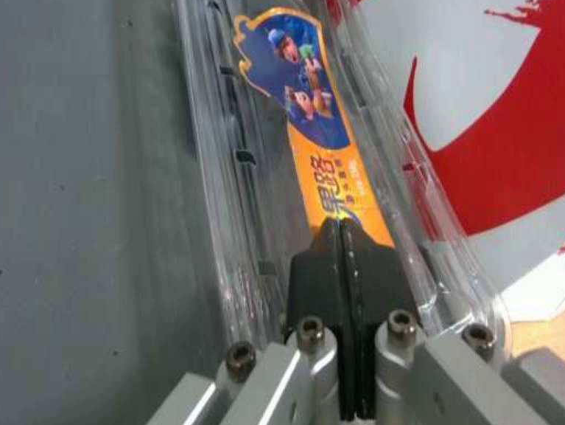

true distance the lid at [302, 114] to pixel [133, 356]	4.0 in
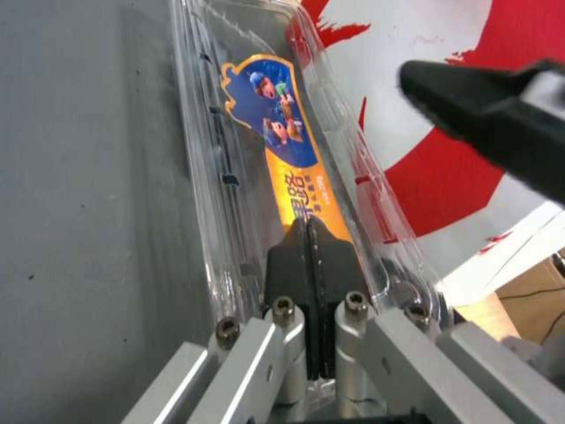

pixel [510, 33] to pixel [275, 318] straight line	7.4 in
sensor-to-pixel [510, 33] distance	6.7 in
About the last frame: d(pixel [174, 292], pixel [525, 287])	60.6 in
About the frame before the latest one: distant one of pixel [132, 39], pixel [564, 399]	Pixel [132, 39]
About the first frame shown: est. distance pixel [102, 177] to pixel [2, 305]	1.7 in
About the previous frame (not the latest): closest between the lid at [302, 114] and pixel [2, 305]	Pixel [2, 305]
